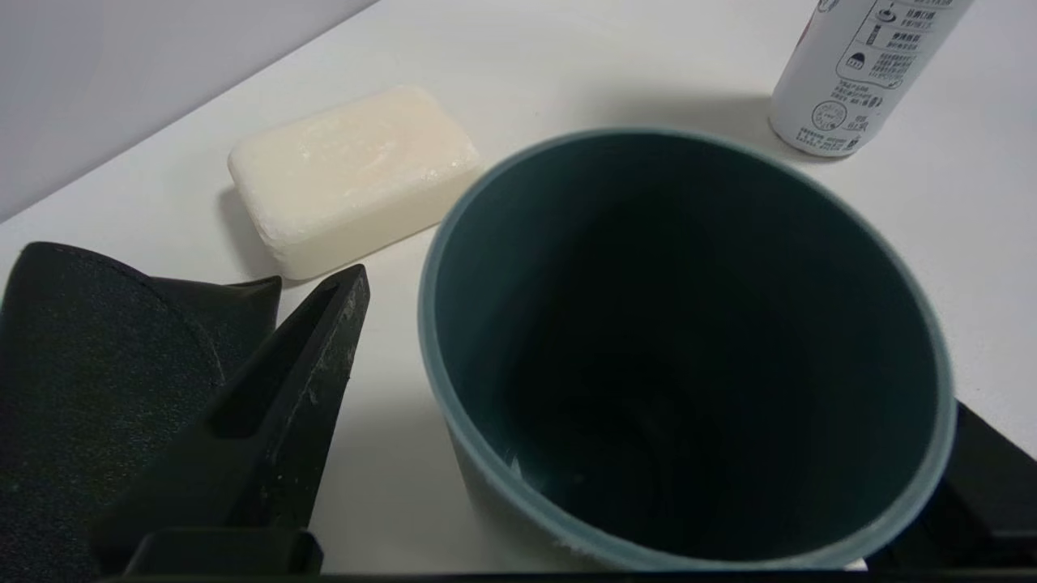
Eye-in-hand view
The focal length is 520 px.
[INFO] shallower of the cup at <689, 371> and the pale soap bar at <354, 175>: The cup.
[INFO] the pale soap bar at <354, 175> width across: 9cm.
